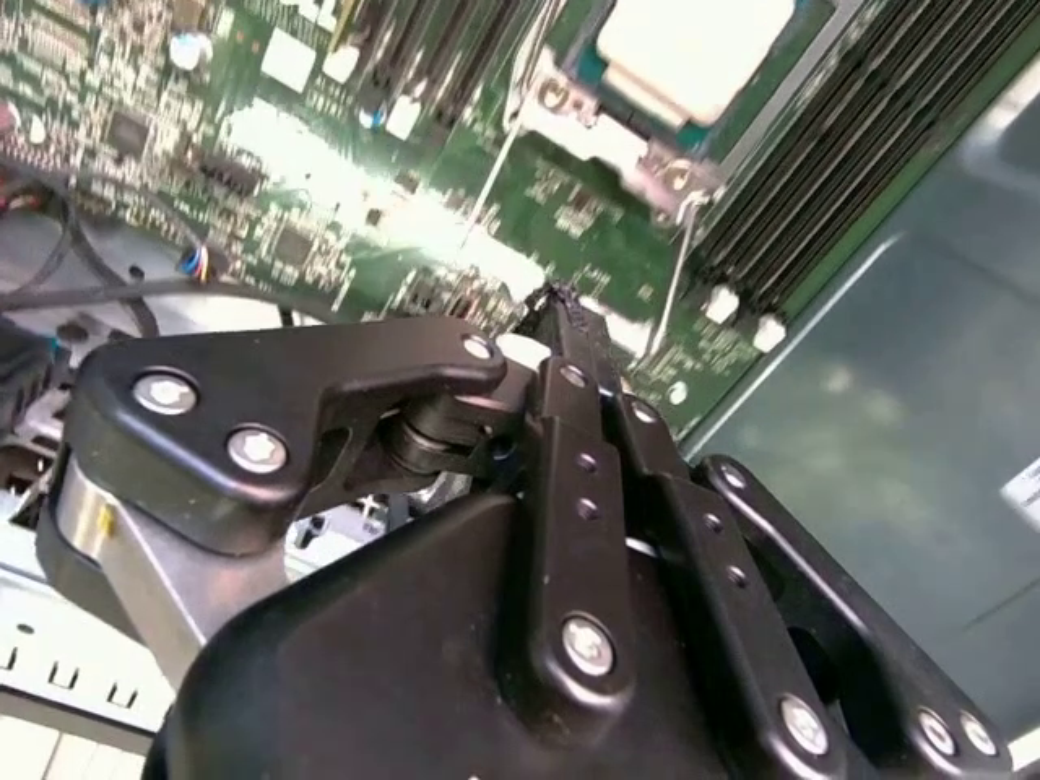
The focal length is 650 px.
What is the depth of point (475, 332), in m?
0.125
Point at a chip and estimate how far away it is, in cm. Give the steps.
Pixel: (127, 130)
Edges: (108, 128), (146, 141)
Size in the image = √((146 − 108)² + (141 − 128)²) = 40 px
True size ≈ 1.2 cm
Distance from the camera = focal length × true size ÷ size in the image = 650 × 1.2 ÷ 40 = 19.5 cm
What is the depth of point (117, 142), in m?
0.201
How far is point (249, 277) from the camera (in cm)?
22.4
